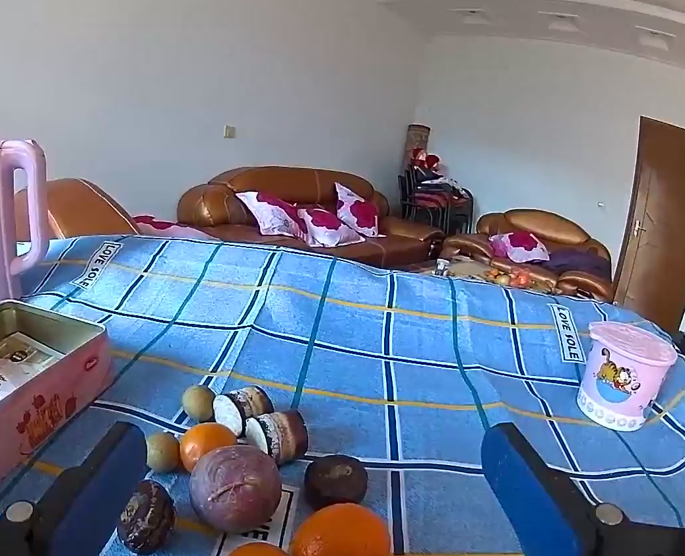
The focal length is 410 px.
The camera is separated from the spot at pixel x=623, y=190 by 3.3 m.
The camera is separated from the spot at pixel x=637, y=201 by 3.3 m.
With the spot at pixel x=71, y=224 set to zero depth, the spot at pixel x=206, y=186 sits at 1.5 m.
The spot at pixel x=627, y=276 has a depth from the camera of 3.4 m.
Of the two, the spot at pixel x=284, y=109 and the spot at pixel x=114, y=137, the one nearest the camera is the spot at pixel x=114, y=137.
